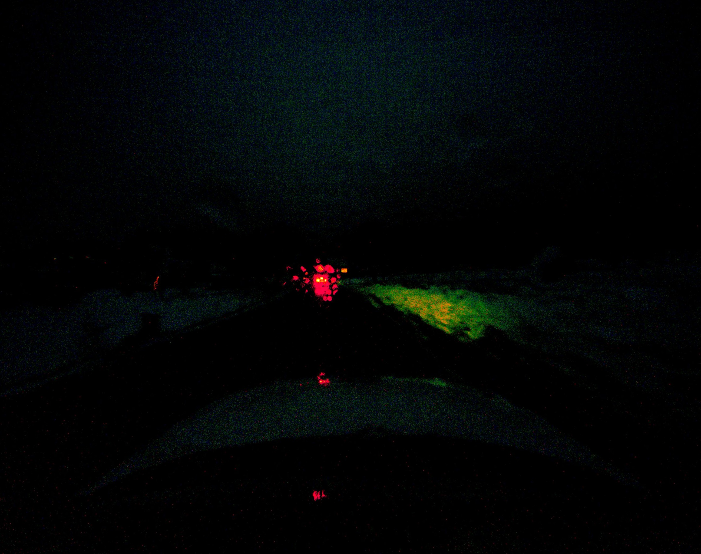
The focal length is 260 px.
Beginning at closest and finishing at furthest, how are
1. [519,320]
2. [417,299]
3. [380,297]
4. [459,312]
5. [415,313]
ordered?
[519,320]
[459,312]
[415,313]
[417,299]
[380,297]

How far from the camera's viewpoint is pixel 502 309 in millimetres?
5711

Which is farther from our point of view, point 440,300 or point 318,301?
point 318,301

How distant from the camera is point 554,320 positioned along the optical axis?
4.31 m

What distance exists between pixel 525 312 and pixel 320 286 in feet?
132

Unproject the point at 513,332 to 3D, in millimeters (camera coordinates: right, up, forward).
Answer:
(2751, -979, 4550)

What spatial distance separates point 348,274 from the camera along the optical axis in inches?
1614

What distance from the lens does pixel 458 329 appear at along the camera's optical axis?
5834 millimetres

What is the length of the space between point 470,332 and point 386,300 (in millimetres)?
8898

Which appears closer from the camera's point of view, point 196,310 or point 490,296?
point 490,296

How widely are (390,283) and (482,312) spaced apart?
15.8 metres

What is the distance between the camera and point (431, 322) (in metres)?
7.26

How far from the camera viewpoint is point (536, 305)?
514 centimetres

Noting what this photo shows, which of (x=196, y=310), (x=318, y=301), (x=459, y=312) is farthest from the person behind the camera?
(x=196, y=310)

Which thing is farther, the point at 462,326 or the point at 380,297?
the point at 380,297

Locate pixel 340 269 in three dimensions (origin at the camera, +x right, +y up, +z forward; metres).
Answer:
(-2.39, 1.00, 40.85)

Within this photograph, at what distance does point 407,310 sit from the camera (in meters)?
9.83

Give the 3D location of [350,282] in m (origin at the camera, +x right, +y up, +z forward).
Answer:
(-0.81, -1.04, 40.92)

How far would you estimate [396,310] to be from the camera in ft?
35.7

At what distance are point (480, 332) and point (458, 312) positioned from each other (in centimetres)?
184

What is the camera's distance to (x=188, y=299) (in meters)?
40.6

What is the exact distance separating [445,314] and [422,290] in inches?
217

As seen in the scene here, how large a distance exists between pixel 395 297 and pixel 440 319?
677cm
